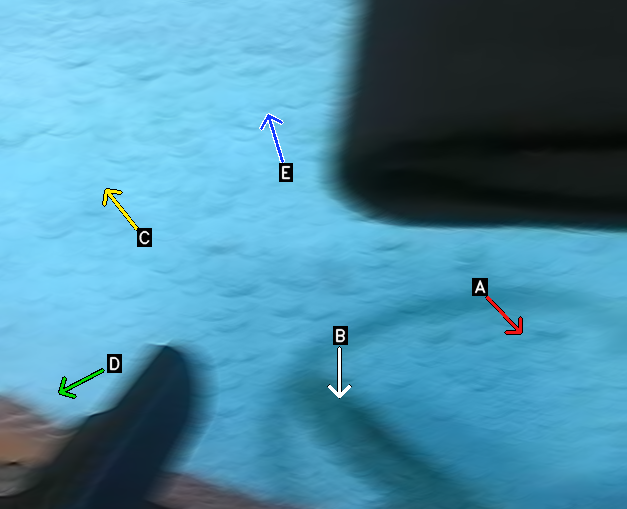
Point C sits 19 cm from the camera.
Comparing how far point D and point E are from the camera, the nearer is point D.
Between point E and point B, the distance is 10 cm.
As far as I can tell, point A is 15 cm from the camera.
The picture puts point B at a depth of 15 cm.
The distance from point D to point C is 7 cm.
